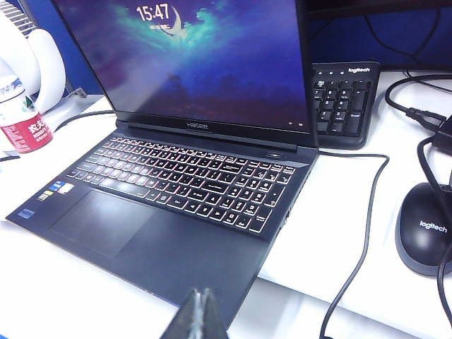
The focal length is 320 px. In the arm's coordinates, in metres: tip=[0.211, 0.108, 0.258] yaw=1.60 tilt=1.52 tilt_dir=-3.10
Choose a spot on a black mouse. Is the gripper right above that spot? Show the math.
Black mouse: pixel (425, 229)
Where the gripper would land: below the picture
Gap right in the picture: about 0.142 m
Gap up in the picture: about 0.139 m
Picture right, in the arm's axes = (cos(yaw), sin(yaw)) = (cos(1.60), sin(1.60)) = (-0.029, 1.000)
Picture up, in the arm's axes = (-sin(yaw), cos(yaw)) = (-1.000, -0.029)
Move = gap right * picture right + gap up * picture up = 0.142 * (-0.029, 1.000) + 0.139 * (-1.000, -0.029) = (-0.143, 0.138) m
Goal = tip + move = (0.211, 0.108) + (-0.143, 0.138) = (0.068, 0.246) m
Length of the move = sqrt((-0.143)^2 + 0.138^2) = 0.199 m
Lined up (within 0.02 m)? 0.199 >= 0.02, so no
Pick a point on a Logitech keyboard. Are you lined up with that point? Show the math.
Logitech keyboard: pixel (343, 102)
Where the gripper would land: below the picture
Gap right in the picture: about 0.135 m
Gap up in the picture: about 0.362 m
Picture right, in the arm's axes = (cos(yaw), sin(yaw)) = (cos(1.60), sin(1.60)) = (-0.029, 1.000)
Picture up, in the arm's axes = (-sin(yaw), cos(yaw)) = (-1.000, -0.029)
Move = gap right * picture right + gap up * picture up = 0.135 * (-0.029, 1.000) + 0.362 * (-1.000, -0.029) = (-0.366, 0.125) m
Goal = tip + move = (0.211, 0.108) + (-0.366, 0.125) = (-0.155, 0.233) m
Length of the move = sqrt((-0.366)^2 + 0.125^2) = 0.387 m
Lined up (within 0.02 m)? 0.387 >= 0.02, so no
